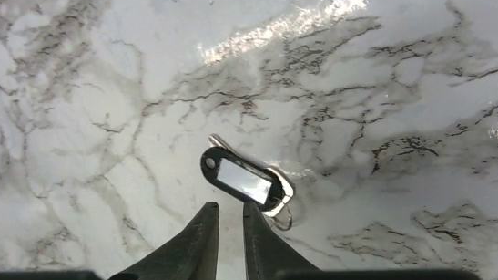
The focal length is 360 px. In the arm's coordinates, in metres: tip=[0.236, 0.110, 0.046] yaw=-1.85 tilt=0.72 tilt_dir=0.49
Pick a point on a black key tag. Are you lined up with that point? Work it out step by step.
Black key tag: pixel (240, 181)
Going straight down, the gripper lands at: (270, 179)
Offset right in the picture: about -0.016 m
Offset up in the picture: about -0.005 m
Picture right, in the arm's axes = (cos(yaw), sin(yaw)) = (cos(-1.85), sin(-1.85)) = (-0.276, -0.961)
Picture up, in the arm's axes = (-sin(yaw), cos(yaw)) = (0.961, -0.276)
Move = offset right * picture right + offset up * picture up = -0.016 * (-0.276, -0.961) + (-0.005) * (0.961, -0.276) = (0.000, 0.017) m
Goal = tip + move = (0.236, 0.110) + (0.000, 0.017) = (0.236, 0.127) m
Distance to move = sqrt(0.000^2 + 0.017^2) = 0.017 m
Lined up (within 0.02 m)? 0.017 < 0.02, so yes
